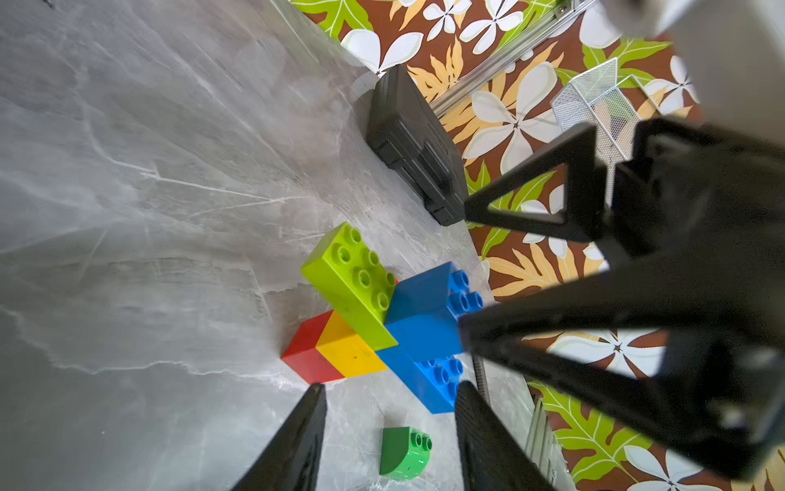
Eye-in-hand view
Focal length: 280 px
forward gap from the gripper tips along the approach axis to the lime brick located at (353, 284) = 2.1 in.
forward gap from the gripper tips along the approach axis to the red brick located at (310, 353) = 2.7 in.
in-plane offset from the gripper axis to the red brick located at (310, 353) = 2.1 in to the left, 2.1 in down.
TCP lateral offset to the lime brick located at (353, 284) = 0.7 in to the left.
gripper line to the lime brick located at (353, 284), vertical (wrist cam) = 0.3 in up.
